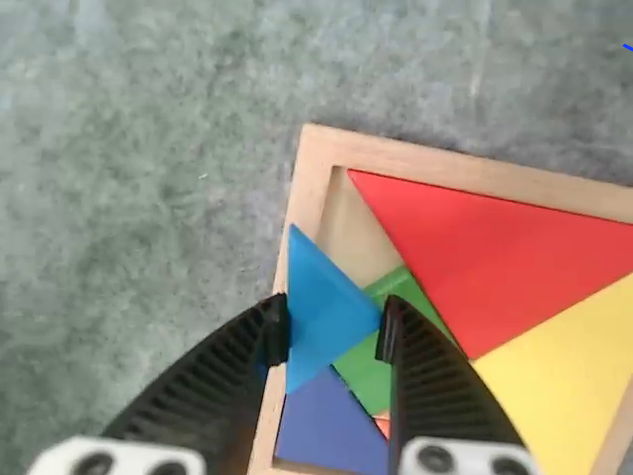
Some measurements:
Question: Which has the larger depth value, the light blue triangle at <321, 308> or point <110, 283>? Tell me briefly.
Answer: Point <110, 283> lies farther out.

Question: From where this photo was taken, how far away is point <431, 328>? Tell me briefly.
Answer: It's roughly 0.111 m from the lens.

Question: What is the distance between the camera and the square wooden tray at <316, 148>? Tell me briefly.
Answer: About 0.126 m.

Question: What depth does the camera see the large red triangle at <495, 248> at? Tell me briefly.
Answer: I'd say 0.128 m.

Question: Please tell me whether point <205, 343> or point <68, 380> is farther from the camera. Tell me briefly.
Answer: That would be point <68, 380>.

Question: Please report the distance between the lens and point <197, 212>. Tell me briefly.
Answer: Roughly 0.141 m.

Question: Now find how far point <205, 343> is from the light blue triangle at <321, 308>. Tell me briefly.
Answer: 0.032 m or so.

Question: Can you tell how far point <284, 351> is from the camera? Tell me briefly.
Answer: 0.116 m from the camera.

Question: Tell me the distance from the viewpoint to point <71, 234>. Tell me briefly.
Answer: The depth is 0.146 m.

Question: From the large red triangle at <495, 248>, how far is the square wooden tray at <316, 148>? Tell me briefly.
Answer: It's about 0.058 m.

